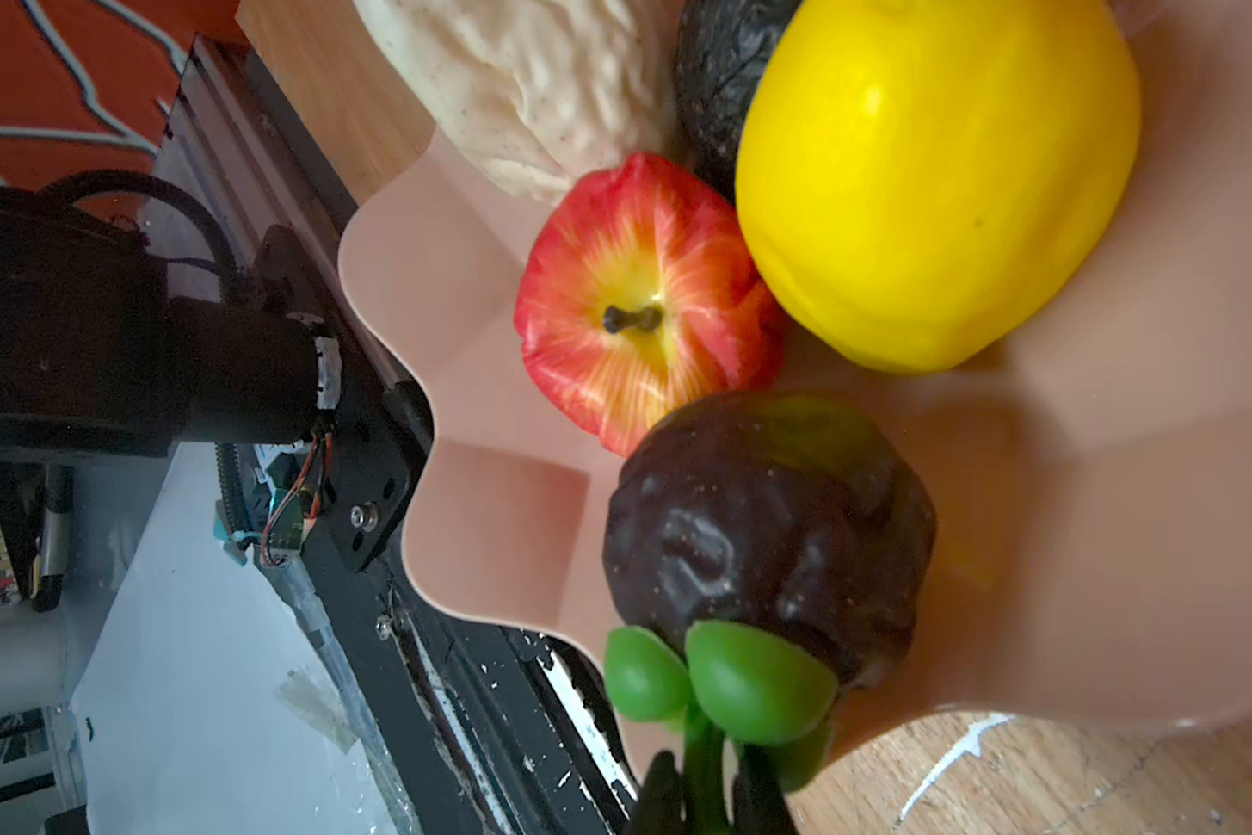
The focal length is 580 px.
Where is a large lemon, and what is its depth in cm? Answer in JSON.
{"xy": [938, 152], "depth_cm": 8.2}
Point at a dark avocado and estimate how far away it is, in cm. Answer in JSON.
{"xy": [718, 54], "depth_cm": 13.1}
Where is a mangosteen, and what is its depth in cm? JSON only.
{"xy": [768, 529], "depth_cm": 8.8}
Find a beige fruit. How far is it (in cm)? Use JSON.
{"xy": [518, 64], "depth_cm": 12.9}
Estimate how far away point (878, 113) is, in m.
0.082
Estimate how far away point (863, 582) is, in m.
0.090
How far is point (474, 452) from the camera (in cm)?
18.4
